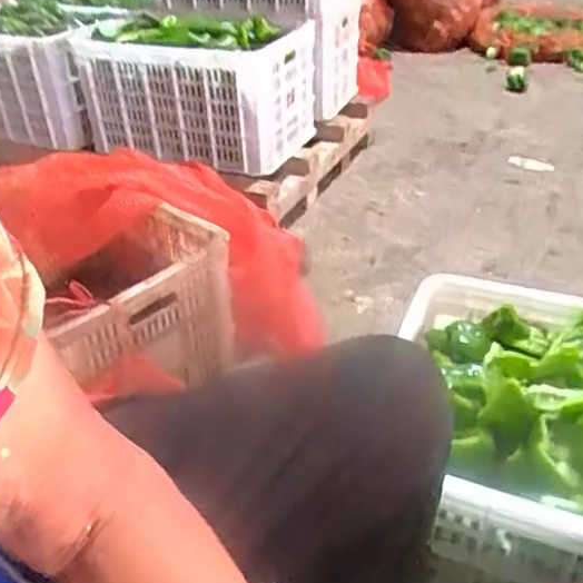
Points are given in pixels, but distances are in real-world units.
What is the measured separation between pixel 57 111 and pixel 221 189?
59.5 centimetres

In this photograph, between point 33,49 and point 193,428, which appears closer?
point 193,428

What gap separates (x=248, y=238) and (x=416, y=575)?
63.1 centimetres

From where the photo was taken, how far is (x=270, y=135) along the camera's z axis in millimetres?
1459

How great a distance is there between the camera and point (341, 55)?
1.522 meters

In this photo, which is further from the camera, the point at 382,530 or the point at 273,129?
the point at 273,129

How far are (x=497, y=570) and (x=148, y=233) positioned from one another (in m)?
0.777

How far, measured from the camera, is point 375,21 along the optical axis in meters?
2.270

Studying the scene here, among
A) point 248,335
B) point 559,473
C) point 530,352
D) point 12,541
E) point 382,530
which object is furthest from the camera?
point 248,335

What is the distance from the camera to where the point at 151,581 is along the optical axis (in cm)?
30.8

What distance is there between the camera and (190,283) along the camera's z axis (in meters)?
0.967

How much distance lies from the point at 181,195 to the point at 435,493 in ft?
2.283

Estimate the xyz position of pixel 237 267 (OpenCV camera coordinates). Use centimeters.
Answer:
(-9.6, -4.3, 112.7)

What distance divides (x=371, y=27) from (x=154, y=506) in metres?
2.274

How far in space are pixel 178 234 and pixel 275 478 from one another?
0.506 m

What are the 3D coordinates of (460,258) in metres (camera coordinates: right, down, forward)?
(0.392, -0.076, 1.469)

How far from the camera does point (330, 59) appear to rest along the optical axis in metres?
1.542

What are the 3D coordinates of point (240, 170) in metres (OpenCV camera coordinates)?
(-0.114, -0.272, 1.425)

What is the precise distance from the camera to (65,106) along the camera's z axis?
4.996ft

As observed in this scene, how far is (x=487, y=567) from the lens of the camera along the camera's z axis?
65.2cm

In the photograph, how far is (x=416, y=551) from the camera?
68.7 centimetres

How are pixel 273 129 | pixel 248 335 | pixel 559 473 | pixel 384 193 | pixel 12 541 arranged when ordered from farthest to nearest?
pixel 384 193, pixel 273 129, pixel 248 335, pixel 559 473, pixel 12 541

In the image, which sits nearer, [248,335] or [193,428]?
[193,428]
